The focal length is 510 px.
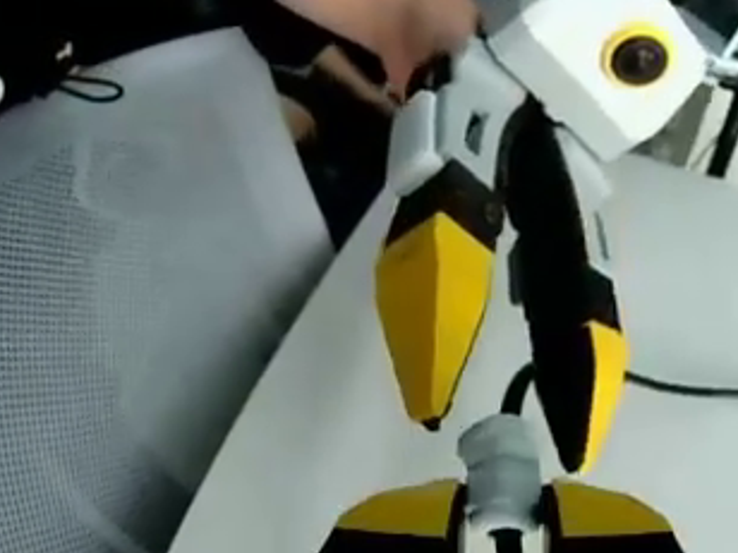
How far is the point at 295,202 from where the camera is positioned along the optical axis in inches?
14.97

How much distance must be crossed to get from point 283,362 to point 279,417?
3.9 centimetres

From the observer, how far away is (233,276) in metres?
0.324

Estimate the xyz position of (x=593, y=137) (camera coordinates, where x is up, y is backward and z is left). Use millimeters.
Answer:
(55, -181, -87)

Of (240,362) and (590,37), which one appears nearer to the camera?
(590,37)

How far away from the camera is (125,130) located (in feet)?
0.854

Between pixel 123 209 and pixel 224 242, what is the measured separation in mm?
76

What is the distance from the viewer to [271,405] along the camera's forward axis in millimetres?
270

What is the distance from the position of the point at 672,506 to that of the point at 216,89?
14.55 inches

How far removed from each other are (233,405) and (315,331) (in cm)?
7.0

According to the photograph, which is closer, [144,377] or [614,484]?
[614,484]

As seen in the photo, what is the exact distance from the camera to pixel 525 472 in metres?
0.107

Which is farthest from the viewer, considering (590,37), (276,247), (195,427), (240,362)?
(276,247)

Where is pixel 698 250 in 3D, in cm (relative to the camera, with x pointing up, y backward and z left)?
(2.1, -40.0, -30.2)

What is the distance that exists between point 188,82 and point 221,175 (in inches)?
2.54

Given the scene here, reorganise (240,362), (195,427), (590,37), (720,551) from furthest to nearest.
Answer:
1. (240,362)
2. (195,427)
3. (720,551)
4. (590,37)

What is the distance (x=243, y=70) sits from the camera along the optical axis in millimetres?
329

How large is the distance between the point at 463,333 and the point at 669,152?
2213 mm

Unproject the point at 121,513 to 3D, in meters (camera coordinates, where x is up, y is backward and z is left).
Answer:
(-0.121, -0.221, 0.134)

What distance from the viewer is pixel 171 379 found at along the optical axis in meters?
0.272

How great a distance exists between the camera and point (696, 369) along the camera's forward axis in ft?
0.946

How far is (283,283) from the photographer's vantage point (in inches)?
14.31

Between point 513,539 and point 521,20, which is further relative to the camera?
point 521,20
